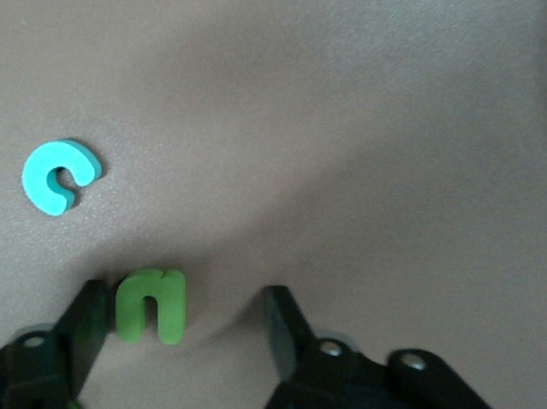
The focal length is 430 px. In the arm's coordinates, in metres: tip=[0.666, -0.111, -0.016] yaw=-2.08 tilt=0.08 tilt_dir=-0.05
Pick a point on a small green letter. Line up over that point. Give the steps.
Small green letter: at (163, 285)
Going straight down, the gripper lands at: (188, 313)
Error right in the image ≈ -0.006 m
Error up in the image ≈ 0.019 m
Image right, in the arm's axes = (cos(yaw), sin(yaw)) = (cos(-2.08), sin(-2.08)) = (-0.487, -0.873)
Image up, in the arm's axes = (-sin(yaw), cos(yaw)) = (0.873, -0.487)
Move = error right × image right + error up × image up = -0.006 × (-0.487, -0.873) + 0.019 × (0.873, -0.487) = (0.020, -0.004) m
New position = tip + move = (0.666, -0.111) + (0.020, -0.004) = (0.686, -0.115) m
Distance to move = √(0.020² + (-0.004)²) = 0.02040 m
Already lined up (within 0.02 m)? 0.02040 ≥ 0.02, so no
